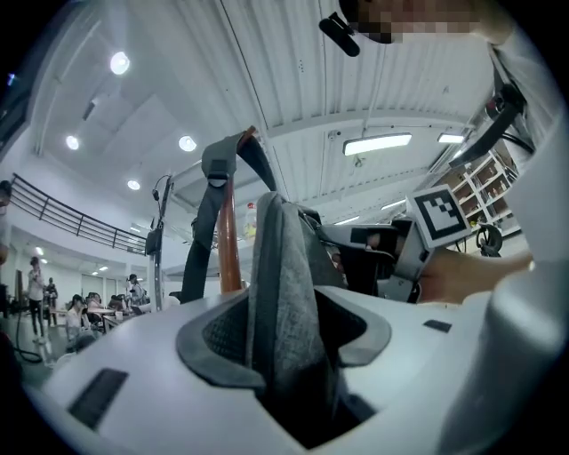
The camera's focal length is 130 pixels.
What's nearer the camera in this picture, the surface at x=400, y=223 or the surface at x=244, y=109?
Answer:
The surface at x=400, y=223
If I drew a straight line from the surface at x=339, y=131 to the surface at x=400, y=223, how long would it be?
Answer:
2.08 metres
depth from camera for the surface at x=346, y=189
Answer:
3.07 metres
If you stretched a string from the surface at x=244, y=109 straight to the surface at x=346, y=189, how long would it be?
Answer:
2.78 metres
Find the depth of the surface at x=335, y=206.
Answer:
3.63 metres
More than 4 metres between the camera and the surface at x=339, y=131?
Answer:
No
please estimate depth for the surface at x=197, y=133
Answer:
1.09 metres
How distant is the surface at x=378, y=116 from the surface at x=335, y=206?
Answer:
2.52 metres
